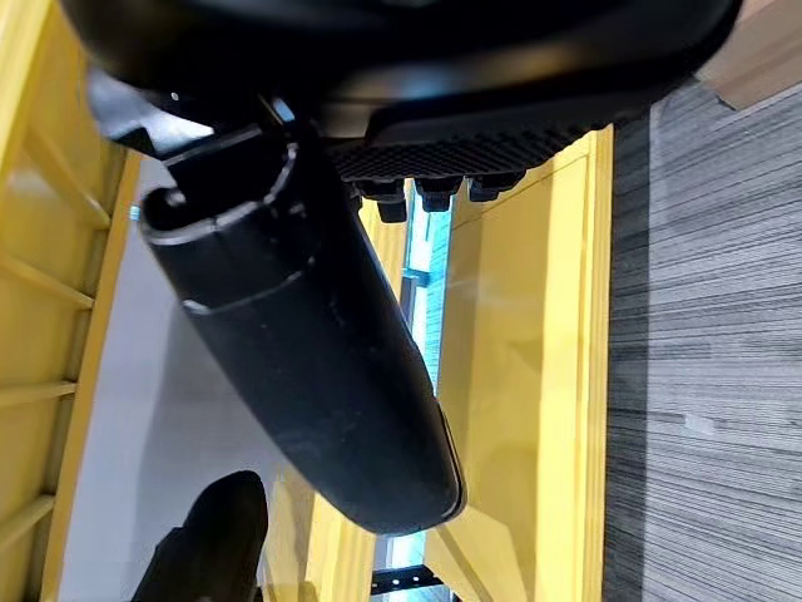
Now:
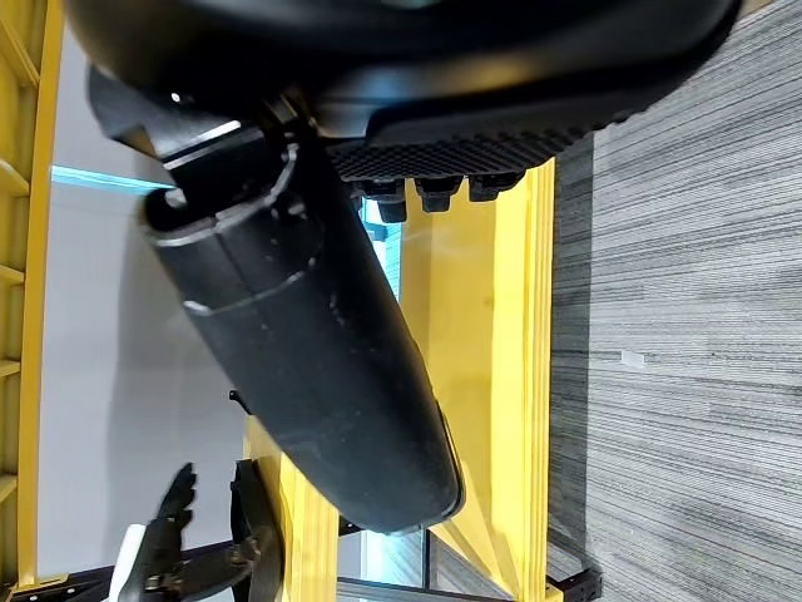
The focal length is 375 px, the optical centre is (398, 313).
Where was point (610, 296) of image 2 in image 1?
[672, 353]
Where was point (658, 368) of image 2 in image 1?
[729, 435]
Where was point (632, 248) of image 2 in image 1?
[695, 304]
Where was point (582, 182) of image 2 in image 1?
[637, 235]
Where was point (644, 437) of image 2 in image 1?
[713, 513]
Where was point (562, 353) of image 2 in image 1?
[616, 412]
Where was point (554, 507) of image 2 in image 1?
[606, 588]
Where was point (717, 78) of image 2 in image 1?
[784, 135]
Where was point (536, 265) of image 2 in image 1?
[591, 315]
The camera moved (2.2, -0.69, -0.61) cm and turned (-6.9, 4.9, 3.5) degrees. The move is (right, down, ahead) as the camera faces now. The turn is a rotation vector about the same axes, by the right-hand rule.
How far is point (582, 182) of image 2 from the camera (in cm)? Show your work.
Match in image 1: (637, 235)
Lens distortion: small
Without the rotation = (637, 235) rotated by (6.9, -4.9, -3.5) degrees = (595, 178)
Disparity in x = 595 - 582 = 13 px
Pixels from centre = 595 - 398 = 197 px
Depth = (focal length × move right - pixels from centre × move ahead) / disparity = (375 × 2.2 - 197 × (-0.61)) / 13 = (825 - (-120.17)) / 13 = 945.17 / 13 = 72.7 cm
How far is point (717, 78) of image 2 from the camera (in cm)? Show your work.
Match in image 1: (784, 135)
Lens distortion: too large to triangulate
Depth by eye ≈ 53.0 cm
